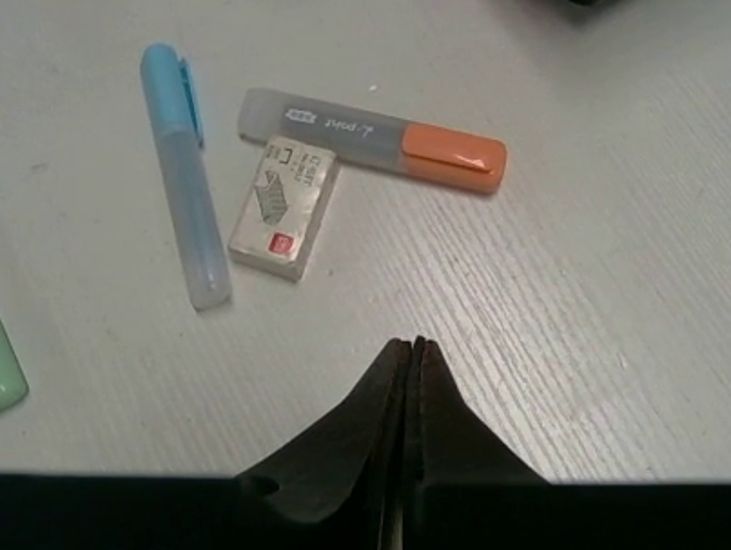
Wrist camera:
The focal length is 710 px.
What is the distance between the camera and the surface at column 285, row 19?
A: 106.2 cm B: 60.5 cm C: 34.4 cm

C

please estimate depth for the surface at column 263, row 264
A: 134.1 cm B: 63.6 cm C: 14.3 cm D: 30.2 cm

D

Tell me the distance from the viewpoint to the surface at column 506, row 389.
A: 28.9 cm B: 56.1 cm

A

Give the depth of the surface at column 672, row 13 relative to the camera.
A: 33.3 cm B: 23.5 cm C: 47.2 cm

A

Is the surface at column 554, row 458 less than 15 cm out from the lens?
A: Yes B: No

B

